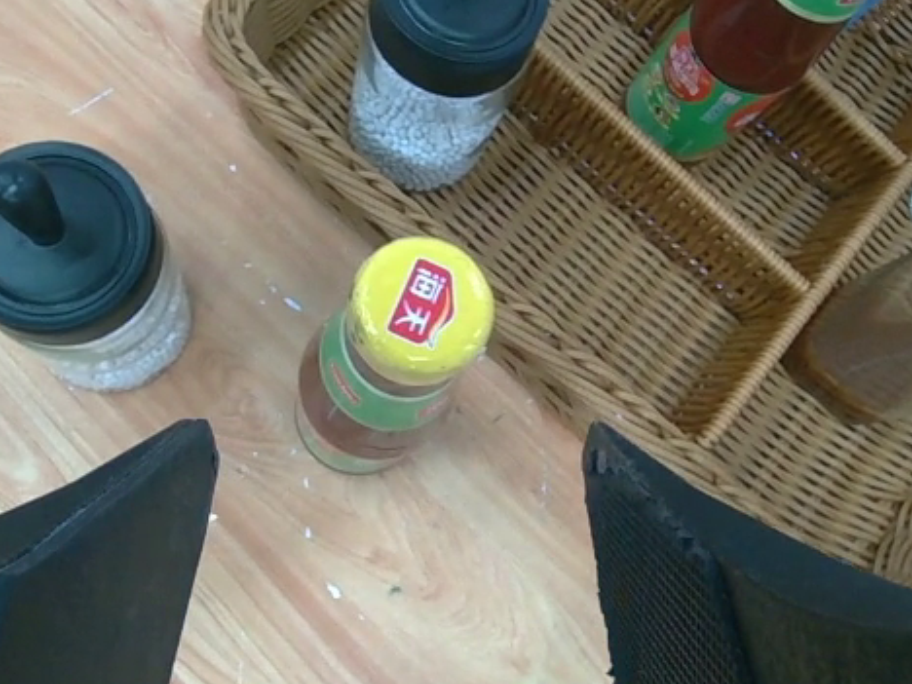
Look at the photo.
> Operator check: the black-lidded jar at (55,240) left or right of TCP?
Confirmed: left.
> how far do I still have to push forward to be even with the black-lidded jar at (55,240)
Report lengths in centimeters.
Looks like 10.3 cm.
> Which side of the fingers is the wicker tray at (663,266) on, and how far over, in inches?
That's 4.8 in right.
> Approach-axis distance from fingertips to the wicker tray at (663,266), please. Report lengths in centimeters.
20.5 cm forward.
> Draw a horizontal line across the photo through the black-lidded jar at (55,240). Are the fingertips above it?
No.
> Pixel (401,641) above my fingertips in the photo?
No.
